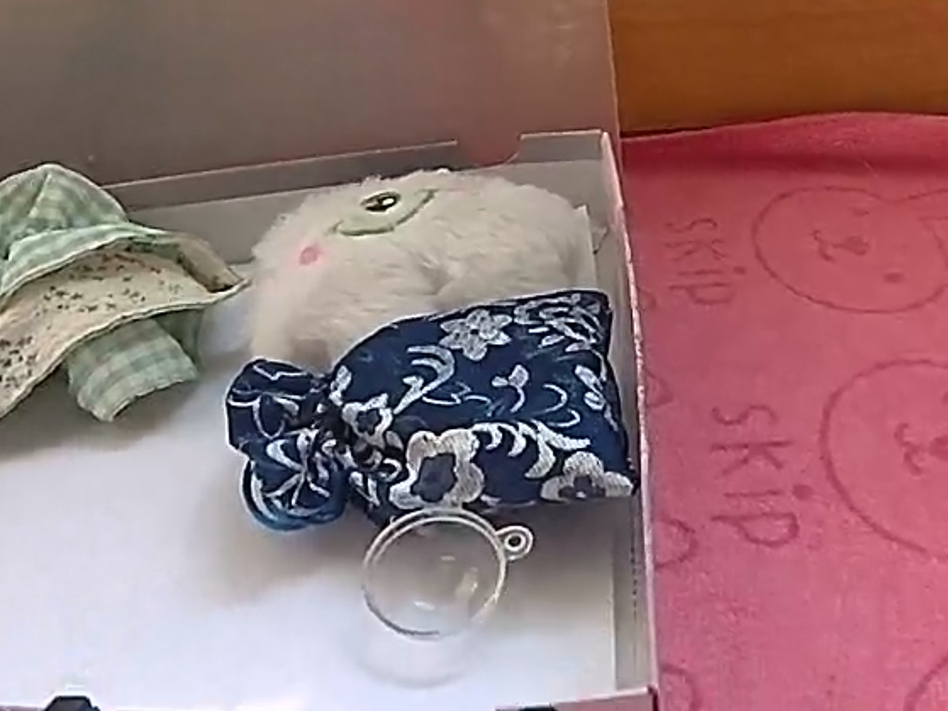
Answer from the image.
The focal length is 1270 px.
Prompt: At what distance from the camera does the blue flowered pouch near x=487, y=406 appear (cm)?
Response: Its depth is about 27.2 cm.

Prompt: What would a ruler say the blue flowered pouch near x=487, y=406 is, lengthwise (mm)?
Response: 91 mm end to end.

